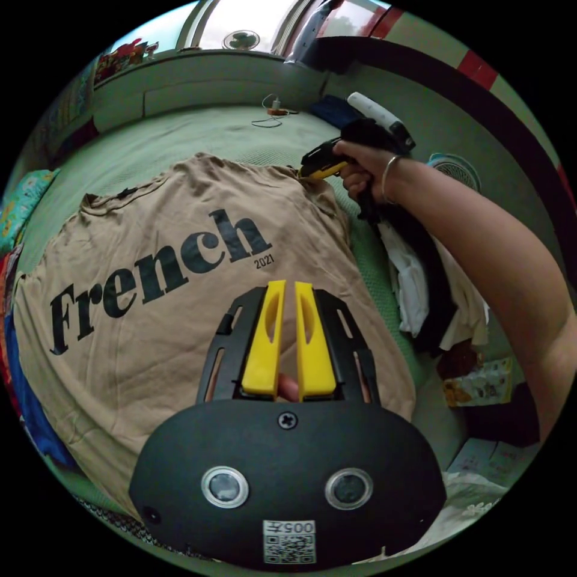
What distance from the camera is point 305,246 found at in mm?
277

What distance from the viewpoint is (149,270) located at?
0.195 metres

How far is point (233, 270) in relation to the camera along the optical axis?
0.231 m

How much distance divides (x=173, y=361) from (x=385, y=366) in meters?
0.305

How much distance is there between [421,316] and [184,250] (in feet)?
1.267

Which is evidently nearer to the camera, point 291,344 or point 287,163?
point 291,344

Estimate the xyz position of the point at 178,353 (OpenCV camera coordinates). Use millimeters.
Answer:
(-143, 76, 175)

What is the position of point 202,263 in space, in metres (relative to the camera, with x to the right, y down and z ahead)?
(-0.130, -0.042, 0.222)

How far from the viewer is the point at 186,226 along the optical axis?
23.3 centimetres

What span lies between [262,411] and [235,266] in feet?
0.702

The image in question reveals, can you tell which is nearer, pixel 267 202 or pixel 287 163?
pixel 267 202

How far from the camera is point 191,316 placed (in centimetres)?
19.5

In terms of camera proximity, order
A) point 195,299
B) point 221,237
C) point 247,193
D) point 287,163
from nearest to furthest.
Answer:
point 195,299, point 221,237, point 247,193, point 287,163

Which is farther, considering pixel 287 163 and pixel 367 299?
pixel 287 163

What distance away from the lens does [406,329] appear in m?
0.252

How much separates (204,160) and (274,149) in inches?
9.84

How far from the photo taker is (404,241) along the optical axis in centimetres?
24.4

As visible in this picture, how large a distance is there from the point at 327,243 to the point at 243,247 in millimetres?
144

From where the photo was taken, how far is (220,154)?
1.138 feet

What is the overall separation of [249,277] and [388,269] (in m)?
0.274

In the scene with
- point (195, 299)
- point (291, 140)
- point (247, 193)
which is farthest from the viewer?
point (291, 140)

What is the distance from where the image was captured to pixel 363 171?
0.230 meters

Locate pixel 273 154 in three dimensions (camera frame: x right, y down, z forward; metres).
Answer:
(-0.056, -0.405, 0.398)
